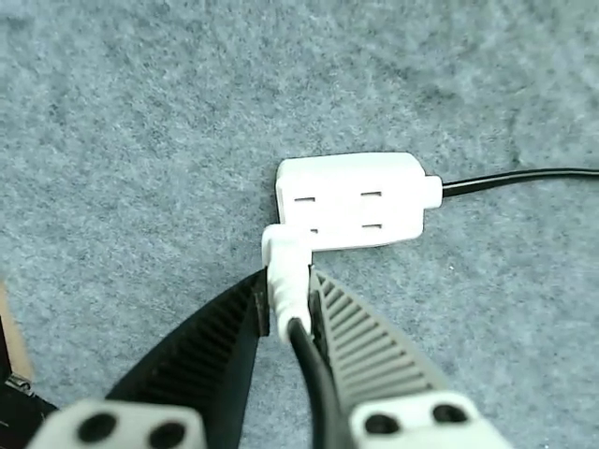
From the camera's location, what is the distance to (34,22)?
0.136m

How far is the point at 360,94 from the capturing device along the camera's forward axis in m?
0.143

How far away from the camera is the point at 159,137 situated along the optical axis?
15.2 cm

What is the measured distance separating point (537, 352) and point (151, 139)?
187mm

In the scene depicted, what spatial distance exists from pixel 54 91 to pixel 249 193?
0.075m

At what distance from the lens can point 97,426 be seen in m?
0.072

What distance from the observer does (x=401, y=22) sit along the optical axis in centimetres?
13.3

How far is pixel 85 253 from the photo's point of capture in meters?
0.175

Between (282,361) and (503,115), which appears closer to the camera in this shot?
(503,115)

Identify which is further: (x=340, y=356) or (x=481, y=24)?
(x=481, y=24)

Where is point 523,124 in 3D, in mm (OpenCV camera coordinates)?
(77, -34, 146)

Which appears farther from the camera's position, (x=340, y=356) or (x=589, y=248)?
(x=589, y=248)

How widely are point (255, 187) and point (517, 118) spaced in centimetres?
9.5

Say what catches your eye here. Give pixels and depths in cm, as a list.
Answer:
- small white plastic plug (282,247): 13.4 cm
- white rectangular plastic outlet block (351,200): 13.9 cm
- grey counter (113,140): 15.3 cm

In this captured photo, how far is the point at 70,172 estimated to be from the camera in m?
0.159

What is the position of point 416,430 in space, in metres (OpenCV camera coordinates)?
(0.019, 0.034, 0.071)

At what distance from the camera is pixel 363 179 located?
0.136m

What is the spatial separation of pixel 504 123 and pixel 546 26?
3.1cm
